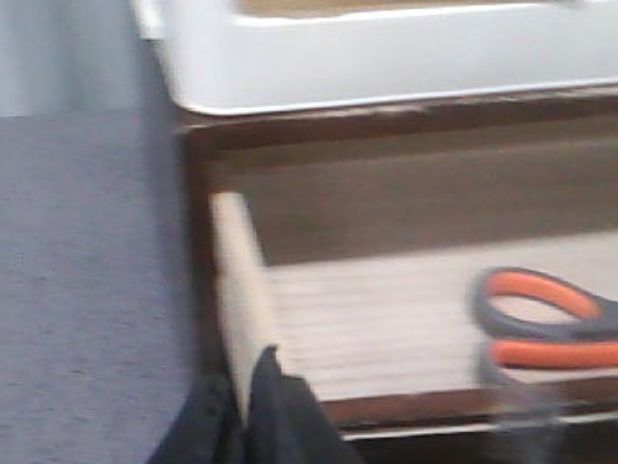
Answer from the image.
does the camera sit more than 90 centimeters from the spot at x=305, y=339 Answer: no
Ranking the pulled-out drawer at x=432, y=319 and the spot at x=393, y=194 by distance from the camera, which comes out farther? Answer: spot at x=393, y=194
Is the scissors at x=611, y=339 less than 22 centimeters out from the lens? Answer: no
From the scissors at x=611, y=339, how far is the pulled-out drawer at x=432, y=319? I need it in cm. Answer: 7.0
